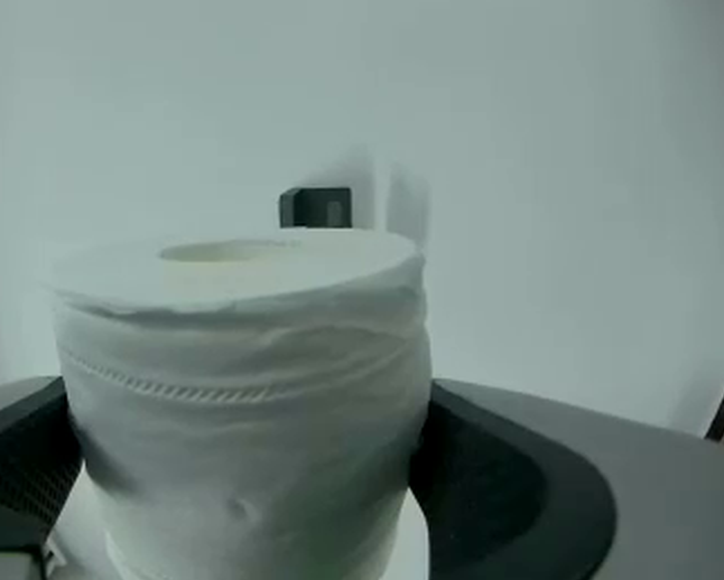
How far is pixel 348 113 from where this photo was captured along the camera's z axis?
0.457 m

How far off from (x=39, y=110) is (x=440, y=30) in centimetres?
78.6

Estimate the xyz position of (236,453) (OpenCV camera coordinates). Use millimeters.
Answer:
(-24, 36, 68)

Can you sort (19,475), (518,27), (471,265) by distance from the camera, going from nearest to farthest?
(19,475), (518,27), (471,265)

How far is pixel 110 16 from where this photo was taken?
0.351 metres

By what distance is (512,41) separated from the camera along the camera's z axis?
1.356 feet

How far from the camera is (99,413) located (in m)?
0.065

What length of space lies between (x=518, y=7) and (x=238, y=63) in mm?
427

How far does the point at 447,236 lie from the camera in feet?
1.792

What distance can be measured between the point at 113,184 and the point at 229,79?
0.313 metres

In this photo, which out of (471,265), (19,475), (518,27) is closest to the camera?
(19,475)

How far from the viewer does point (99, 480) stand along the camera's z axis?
3.02 inches

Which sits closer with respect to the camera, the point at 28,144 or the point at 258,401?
the point at 258,401

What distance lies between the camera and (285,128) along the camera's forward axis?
1.521 ft

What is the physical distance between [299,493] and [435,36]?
52.9 centimetres

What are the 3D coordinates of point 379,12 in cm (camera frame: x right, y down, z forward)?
(5.4, -37.9, 39.1)

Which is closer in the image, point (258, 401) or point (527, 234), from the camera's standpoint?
point (258, 401)

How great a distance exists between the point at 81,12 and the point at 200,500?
76.7cm

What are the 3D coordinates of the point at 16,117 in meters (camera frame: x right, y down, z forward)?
(-0.740, -0.354, 0.415)

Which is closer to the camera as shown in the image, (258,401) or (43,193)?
(258,401)

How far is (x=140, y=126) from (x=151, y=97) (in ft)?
0.192

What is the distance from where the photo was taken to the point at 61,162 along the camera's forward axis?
0.469 metres

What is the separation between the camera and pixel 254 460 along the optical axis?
0.070 m
